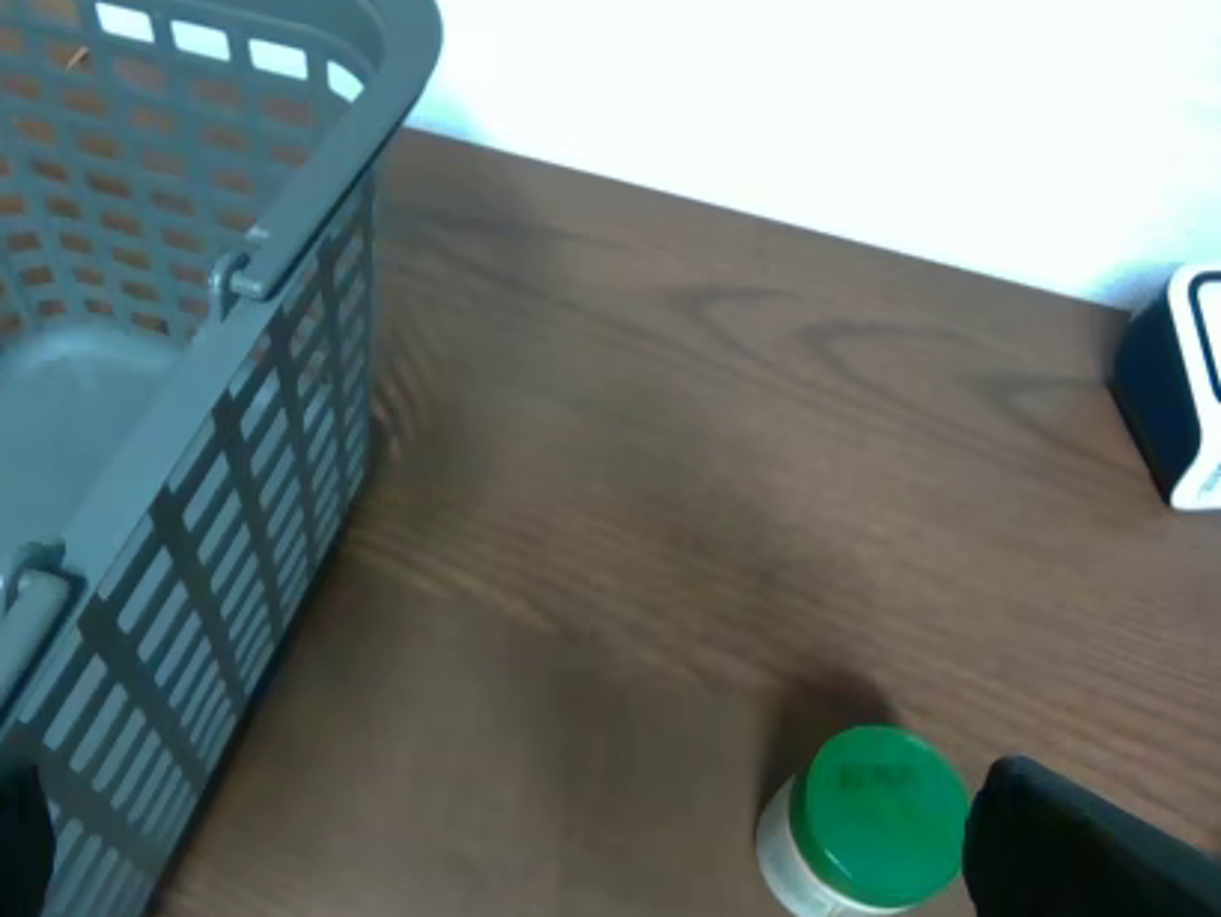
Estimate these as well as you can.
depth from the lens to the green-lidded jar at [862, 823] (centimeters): 37.2
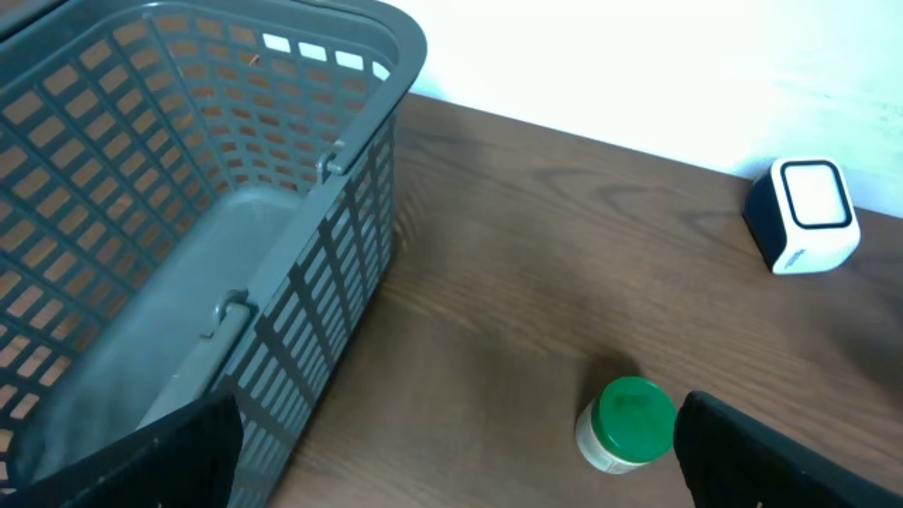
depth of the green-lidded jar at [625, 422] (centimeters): 37.3
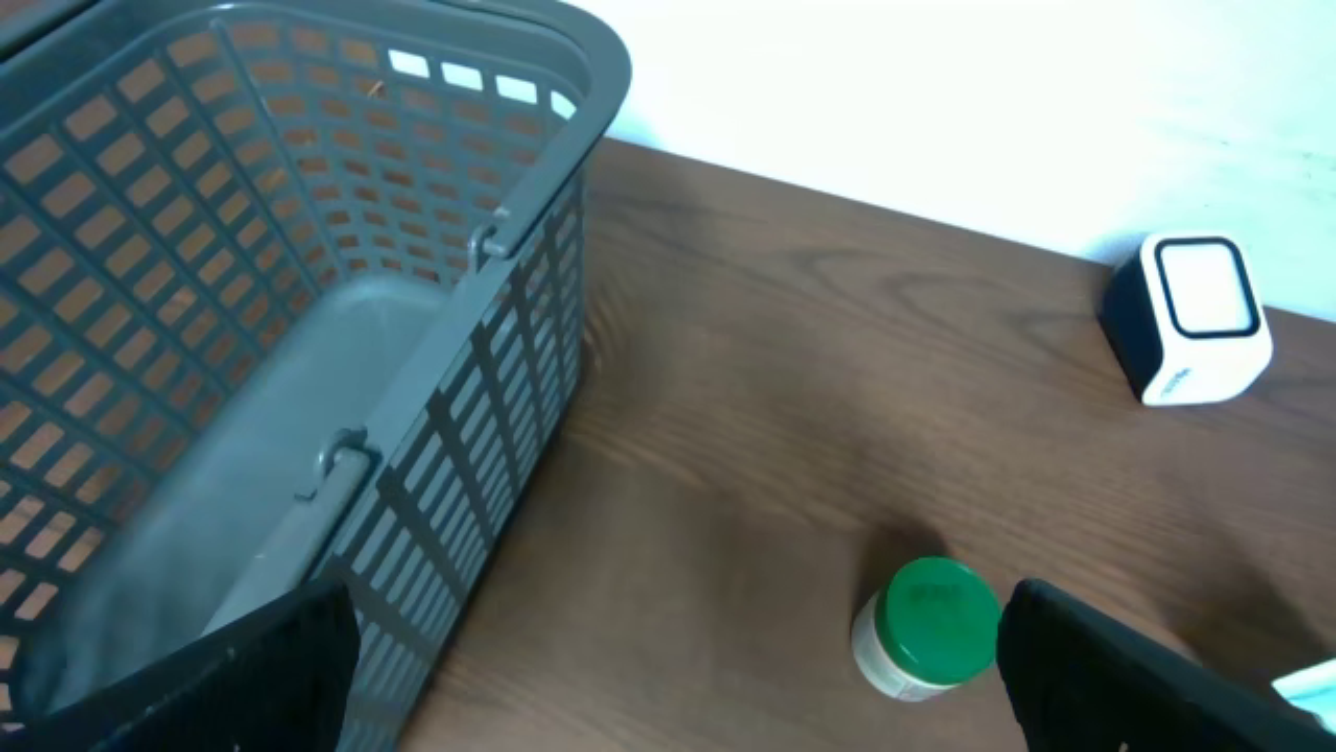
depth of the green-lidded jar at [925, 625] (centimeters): 37.2
